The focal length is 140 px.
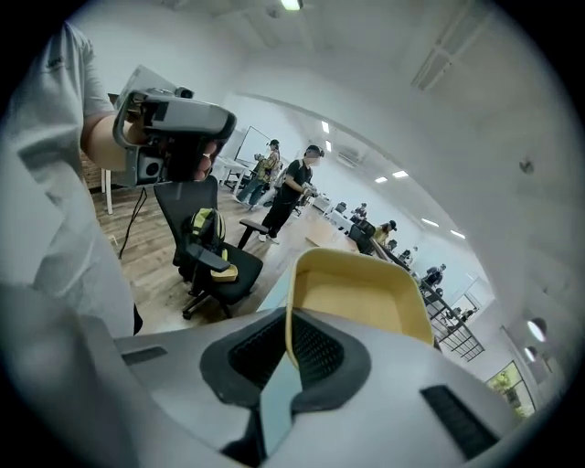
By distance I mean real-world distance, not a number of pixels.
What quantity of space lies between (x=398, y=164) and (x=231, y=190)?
11.678 feet

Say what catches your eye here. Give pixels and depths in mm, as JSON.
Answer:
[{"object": "tray", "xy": [361, 293], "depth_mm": 147}]

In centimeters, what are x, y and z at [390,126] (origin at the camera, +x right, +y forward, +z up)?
(130.7, 130.7, 149.1)

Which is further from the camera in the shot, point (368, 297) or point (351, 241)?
point (351, 241)

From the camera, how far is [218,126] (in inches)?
4.08

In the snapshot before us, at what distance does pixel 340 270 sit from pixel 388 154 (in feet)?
7.221

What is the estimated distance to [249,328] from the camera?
72 millimetres

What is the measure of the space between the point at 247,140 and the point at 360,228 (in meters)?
3.242

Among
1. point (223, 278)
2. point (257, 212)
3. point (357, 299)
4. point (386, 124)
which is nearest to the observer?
point (357, 299)

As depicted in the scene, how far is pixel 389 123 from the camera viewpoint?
4.248ft

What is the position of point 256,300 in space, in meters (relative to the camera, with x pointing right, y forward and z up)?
(-0.370, 1.321, -0.633)

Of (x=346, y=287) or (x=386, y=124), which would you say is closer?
(x=346, y=287)

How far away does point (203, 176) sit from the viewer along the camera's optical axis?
158 mm

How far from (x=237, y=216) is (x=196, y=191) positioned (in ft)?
5.629

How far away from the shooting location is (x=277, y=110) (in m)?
2.897

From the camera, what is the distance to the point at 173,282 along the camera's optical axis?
987 mm

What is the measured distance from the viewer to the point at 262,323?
8.0cm

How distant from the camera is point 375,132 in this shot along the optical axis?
1.414 metres
